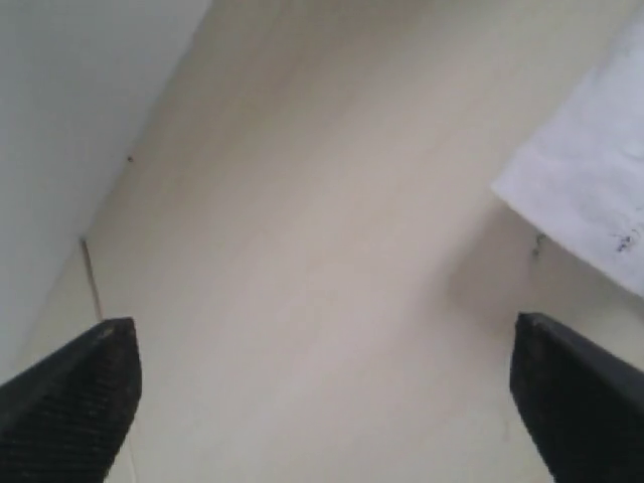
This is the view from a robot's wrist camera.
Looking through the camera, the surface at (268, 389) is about 301 millimeters away.
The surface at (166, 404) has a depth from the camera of 375 millimeters.
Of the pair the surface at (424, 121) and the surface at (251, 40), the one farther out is the surface at (251, 40).
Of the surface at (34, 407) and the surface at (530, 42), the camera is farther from the surface at (530, 42).
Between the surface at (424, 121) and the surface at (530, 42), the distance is 59 millimeters.
